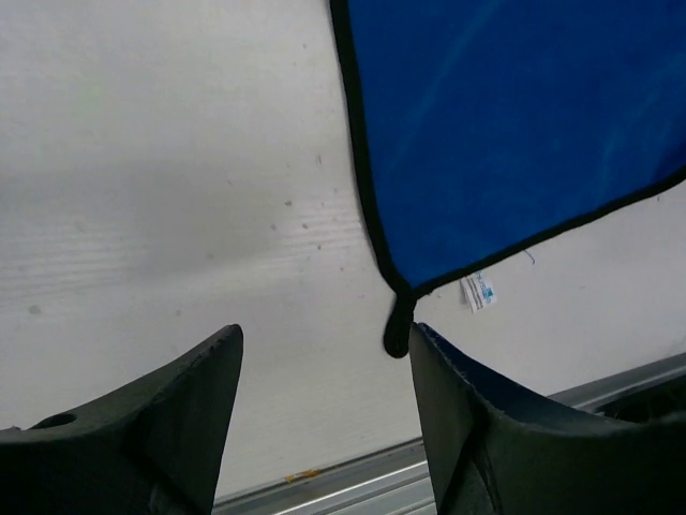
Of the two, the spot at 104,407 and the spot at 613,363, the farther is the spot at 613,363.
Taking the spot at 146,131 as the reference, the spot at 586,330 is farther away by 15.7 cm.
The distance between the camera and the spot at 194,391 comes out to 9.9 cm.
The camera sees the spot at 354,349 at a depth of 27.3 cm.
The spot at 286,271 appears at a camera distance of 24.1 cm.
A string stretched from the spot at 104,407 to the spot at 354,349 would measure 20.2 cm.
